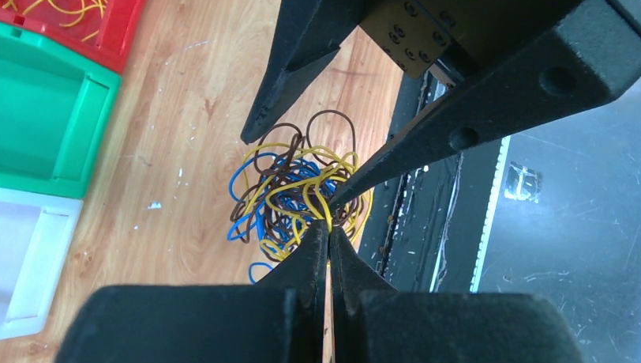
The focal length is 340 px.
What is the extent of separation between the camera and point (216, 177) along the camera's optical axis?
1.210ft

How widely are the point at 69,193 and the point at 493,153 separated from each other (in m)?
0.470

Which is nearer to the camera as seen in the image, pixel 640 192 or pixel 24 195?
pixel 24 195

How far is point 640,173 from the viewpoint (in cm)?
49.1

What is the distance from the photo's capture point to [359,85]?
16.09 inches

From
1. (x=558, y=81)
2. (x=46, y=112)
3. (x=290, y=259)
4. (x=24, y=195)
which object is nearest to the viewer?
(x=558, y=81)

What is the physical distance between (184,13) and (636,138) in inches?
25.35

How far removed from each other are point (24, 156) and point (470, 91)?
15.79 inches

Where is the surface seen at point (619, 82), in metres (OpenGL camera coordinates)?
(0.063, 0.021, -0.070)

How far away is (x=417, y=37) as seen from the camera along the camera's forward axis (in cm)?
13.0

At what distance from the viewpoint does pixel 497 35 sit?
0.098 metres

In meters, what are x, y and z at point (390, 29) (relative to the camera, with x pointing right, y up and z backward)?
(0.029, 0.064, -0.143)

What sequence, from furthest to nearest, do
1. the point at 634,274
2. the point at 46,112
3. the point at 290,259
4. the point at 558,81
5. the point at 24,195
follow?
1. the point at 634,274
2. the point at 46,112
3. the point at 24,195
4. the point at 290,259
5. the point at 558,81

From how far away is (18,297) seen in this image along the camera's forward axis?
0.942ft

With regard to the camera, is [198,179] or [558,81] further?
[198,179]

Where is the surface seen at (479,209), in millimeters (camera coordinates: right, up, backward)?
(204, -35, -430)

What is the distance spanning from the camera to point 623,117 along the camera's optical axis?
491 millimetres

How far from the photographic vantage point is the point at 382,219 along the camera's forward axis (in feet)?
1.347

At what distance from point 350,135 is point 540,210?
28.4 centimetres

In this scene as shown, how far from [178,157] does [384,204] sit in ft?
0.784

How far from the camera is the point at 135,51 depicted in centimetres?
35.9

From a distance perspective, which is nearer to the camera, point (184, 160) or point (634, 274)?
point (184, 160)

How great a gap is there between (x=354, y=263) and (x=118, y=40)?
0.336 m
